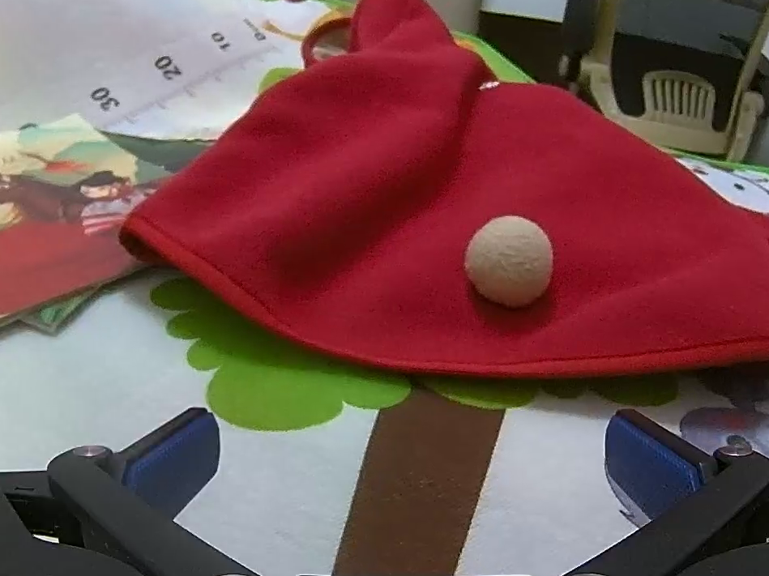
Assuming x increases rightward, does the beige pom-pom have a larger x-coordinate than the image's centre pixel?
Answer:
yes
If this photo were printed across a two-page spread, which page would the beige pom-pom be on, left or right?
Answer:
right
